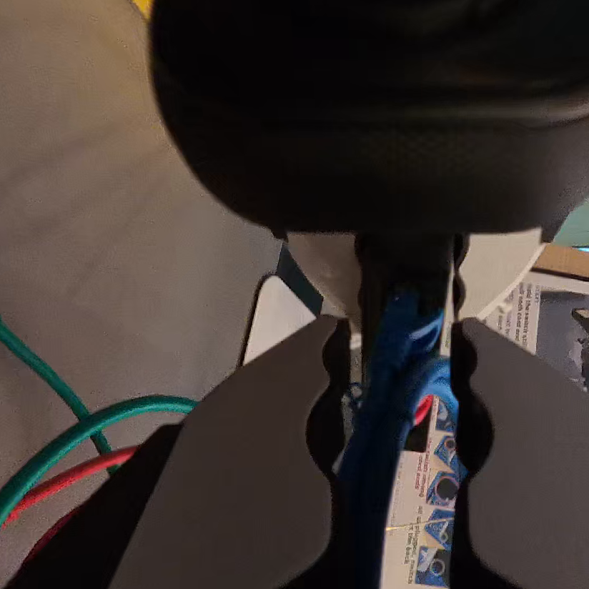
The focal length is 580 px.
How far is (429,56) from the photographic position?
0.05 metres

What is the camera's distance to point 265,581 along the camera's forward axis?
0.224 ft

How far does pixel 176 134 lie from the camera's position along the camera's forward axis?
5.9 centimetres

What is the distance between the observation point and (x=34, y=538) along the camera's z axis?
0.33m
